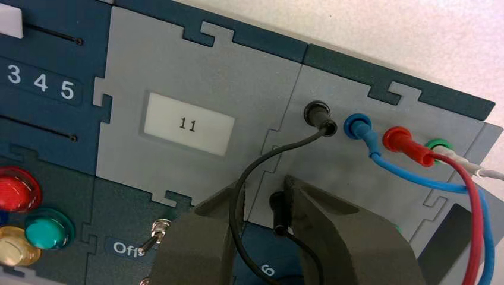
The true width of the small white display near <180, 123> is 2.4 cm.
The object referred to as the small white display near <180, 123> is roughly 4.9 cm long.
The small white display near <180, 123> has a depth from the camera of 14.4 cm.
